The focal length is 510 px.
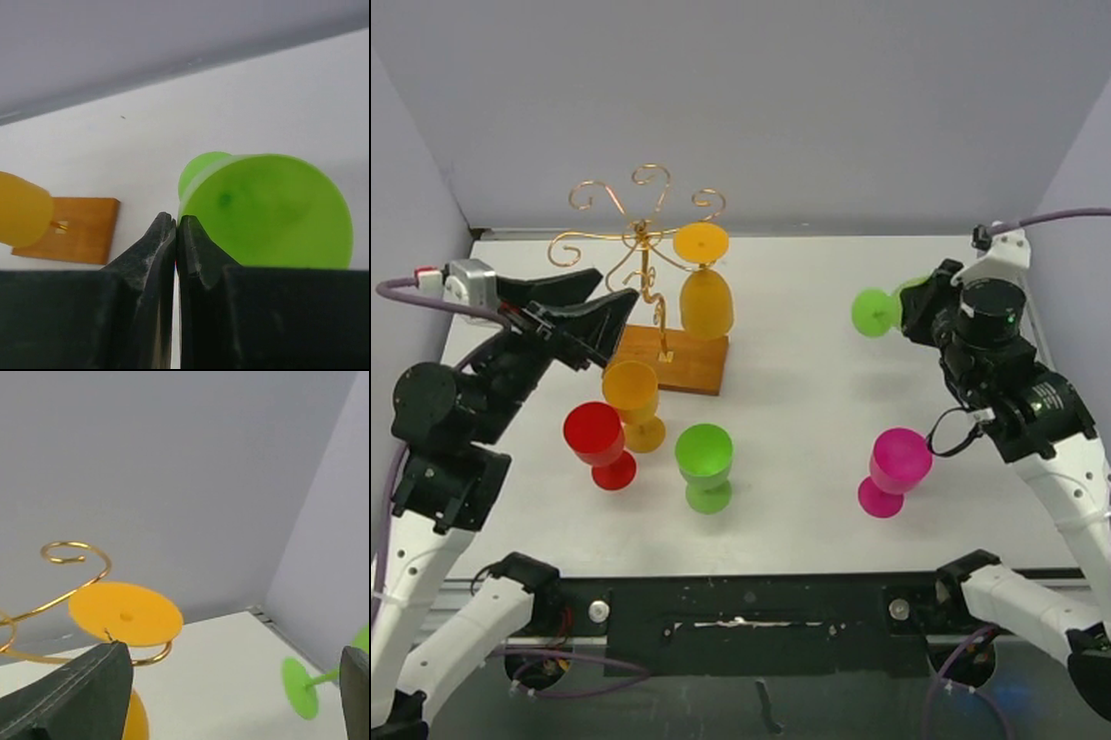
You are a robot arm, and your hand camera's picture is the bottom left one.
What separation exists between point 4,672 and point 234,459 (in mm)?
489

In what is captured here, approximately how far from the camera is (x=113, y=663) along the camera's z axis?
5.32 inches

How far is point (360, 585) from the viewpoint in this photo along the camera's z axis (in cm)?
94.5

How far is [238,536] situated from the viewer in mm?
979

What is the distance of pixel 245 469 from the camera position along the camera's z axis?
0.893 m

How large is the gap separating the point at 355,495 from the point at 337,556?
0.124 meters

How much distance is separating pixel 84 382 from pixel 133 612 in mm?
406

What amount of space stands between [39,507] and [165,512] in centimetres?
21.0

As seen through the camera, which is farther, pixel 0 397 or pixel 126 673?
pixel 0 397

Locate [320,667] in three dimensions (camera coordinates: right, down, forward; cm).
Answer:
(27.9, 22.9, 100.0)

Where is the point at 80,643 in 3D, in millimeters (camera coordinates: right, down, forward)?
(-170, 147, 853)

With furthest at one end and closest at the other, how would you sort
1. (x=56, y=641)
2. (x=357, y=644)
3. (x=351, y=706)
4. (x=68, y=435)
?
1. (x=56, y=641)
2. (x=68, y=435)
3. (x=357, y=644)
4. (x=351, y=706)

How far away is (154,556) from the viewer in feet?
2.878

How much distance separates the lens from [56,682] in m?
0.110

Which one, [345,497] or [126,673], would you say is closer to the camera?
[126,673]

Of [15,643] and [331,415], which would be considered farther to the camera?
[331,415]

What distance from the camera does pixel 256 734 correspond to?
29.64 inches

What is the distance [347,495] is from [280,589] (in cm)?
26.4

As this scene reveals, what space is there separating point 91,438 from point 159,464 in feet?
0.401

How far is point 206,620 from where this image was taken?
1.013 m

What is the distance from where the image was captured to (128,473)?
0.759 m

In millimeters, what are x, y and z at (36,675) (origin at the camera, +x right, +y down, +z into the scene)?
(-216, 177, 762)

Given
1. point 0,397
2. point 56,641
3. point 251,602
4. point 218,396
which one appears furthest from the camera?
point 251,602
